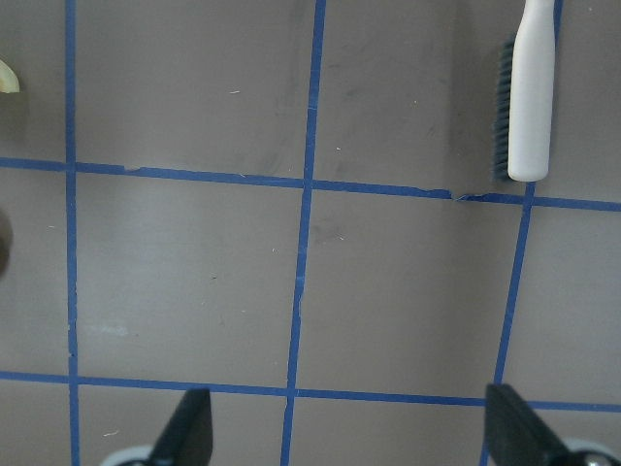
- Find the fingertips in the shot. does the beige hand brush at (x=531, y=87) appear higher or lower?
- higher
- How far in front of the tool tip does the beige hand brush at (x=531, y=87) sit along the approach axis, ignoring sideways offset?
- about 26.8cm
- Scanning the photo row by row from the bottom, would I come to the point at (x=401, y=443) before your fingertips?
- yes
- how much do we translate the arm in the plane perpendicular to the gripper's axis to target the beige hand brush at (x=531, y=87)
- right 18.4cm, up 16.4cm
